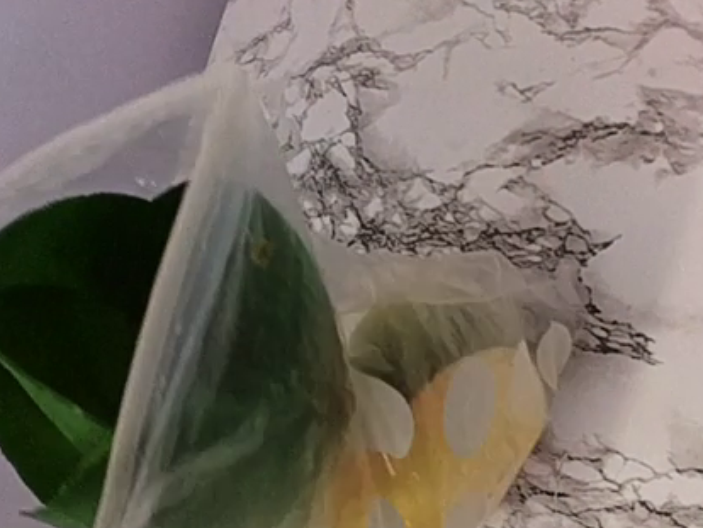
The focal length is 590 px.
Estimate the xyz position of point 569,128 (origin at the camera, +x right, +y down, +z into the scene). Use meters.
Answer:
(0.105, -0.067, 0.267)

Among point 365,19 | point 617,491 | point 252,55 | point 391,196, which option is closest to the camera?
point 617,491

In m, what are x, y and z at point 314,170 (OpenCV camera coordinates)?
(-0.027, -0.068, 0.425)

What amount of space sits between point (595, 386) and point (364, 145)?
221mm

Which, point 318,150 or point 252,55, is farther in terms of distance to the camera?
point 252,55

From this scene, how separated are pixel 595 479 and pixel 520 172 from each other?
0.15 m

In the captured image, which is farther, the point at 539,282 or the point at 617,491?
the point at 539,282

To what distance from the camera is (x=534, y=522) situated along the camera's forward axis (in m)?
0.25

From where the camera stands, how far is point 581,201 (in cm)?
25.8

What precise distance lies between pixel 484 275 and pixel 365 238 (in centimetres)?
9.9

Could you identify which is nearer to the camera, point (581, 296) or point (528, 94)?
point (581, 296)

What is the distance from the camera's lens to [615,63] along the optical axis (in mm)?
251

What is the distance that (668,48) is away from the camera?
230mm

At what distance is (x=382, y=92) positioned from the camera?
1.243ft

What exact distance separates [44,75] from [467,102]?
0.51 m

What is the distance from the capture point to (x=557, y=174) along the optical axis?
27.0cm

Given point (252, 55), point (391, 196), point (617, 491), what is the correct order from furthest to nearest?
point (252, 55), point (391, 196), point (617, 491)

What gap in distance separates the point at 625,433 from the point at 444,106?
20.9cm

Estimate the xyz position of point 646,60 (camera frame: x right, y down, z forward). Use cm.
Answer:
(13.5, -9.7, 23.9)

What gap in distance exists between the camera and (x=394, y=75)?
37.2 centimetres

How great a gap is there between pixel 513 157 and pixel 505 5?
0.10 meters

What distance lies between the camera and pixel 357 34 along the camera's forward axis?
412mm

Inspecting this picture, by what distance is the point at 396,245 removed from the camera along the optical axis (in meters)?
0.35
